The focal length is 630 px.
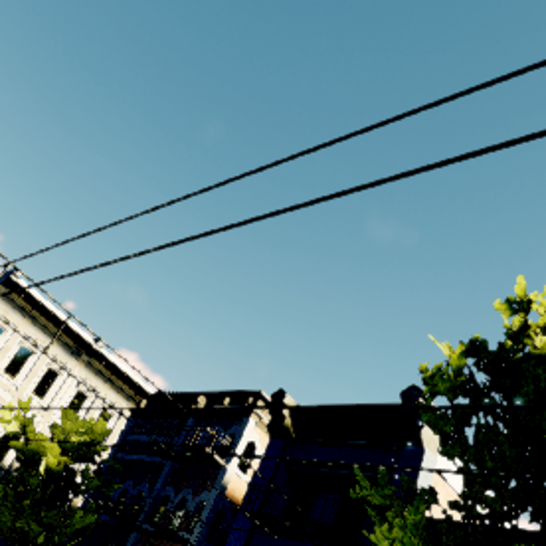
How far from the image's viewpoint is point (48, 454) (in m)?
17.2

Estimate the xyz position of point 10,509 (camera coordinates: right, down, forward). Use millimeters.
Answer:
(-7152, 6439, 16889)

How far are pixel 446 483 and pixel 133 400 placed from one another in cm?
1730

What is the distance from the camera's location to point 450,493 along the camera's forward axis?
17798mm

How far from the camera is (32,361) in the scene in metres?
27.3

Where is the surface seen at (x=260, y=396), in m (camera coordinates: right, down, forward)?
(-0.51, 4.40, 22.45)

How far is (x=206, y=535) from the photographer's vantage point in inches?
779

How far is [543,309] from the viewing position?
1203 cm

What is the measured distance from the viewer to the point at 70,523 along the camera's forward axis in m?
17.0

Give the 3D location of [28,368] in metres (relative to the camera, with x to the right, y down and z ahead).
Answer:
(-10.72, 4.22, 27.15)

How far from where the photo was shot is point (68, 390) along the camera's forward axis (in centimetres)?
2836

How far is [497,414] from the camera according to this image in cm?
1143

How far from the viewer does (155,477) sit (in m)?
23.1
